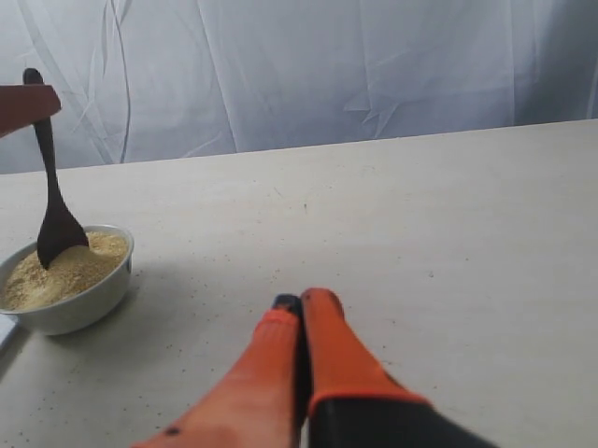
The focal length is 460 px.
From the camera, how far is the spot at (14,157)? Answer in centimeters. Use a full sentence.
The camera sees the spot at (14,157) at a depth of 86.2 centimeters.

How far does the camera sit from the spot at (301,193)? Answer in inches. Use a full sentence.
The estimated depth of the spot at (301,193) from the camera is 21.5 inches.

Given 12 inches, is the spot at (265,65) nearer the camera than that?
no

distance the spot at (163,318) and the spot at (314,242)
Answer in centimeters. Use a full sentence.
The segment joining the spot at (163,318) and the spot at (314,242) has a length of 15.7 centimeters.

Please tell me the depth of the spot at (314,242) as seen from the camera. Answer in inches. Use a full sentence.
From the viewpoint of this photo, the spot at (314,242) is 18.0 inches away.

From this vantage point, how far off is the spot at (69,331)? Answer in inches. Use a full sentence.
The range from the camera to the spot at (69,331) is 15.2 inches.

